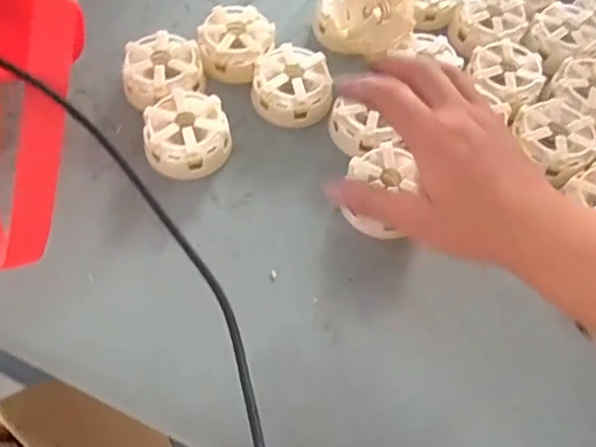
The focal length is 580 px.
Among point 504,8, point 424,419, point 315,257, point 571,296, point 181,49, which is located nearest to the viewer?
point 571,296

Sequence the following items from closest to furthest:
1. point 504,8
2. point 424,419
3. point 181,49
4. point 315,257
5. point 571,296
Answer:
point 571,296 → point 424,419 → point 315,257 → point 181,49 → point 504,8

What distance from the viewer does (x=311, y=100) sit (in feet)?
1.549

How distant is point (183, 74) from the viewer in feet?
1.541

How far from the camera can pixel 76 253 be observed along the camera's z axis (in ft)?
1.321

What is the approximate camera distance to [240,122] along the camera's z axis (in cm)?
48.4

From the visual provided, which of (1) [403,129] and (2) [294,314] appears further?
(2) [294,314]

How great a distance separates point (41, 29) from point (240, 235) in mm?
184

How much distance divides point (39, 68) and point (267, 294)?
0.201 meters

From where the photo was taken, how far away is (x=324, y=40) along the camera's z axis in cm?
53.4

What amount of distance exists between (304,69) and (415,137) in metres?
0.169

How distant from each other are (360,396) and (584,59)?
0.356 m

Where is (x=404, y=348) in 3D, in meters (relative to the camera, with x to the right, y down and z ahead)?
(0.072, 0.084, 0.391)

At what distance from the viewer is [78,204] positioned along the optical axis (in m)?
0.420

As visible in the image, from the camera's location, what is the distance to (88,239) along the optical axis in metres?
0.411

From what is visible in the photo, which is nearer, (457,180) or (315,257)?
(457,180)

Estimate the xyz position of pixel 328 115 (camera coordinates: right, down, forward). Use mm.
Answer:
(25, -88, 476)

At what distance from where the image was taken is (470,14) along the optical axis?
527 millimetres

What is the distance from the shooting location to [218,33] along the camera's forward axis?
497mm

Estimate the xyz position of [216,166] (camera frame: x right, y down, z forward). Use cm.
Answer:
(-6.3, -4.4, 45.1)

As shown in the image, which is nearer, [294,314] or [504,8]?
[294,314]

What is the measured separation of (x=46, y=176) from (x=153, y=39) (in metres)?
0.185

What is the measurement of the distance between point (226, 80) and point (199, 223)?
141mm
